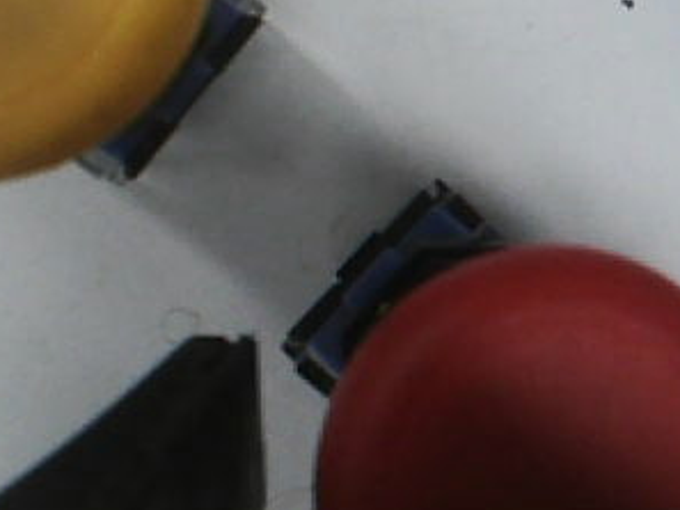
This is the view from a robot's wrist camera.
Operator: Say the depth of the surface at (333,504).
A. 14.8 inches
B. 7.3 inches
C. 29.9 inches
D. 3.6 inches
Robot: D
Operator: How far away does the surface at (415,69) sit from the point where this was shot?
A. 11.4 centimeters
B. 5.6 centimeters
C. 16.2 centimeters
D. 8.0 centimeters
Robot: C
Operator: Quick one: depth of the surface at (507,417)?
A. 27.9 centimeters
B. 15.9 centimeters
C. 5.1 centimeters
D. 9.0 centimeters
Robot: D
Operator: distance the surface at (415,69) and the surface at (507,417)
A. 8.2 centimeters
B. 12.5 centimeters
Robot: A
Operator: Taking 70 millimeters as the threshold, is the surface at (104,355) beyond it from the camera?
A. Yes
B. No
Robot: A
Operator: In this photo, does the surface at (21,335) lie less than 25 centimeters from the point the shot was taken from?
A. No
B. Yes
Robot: B
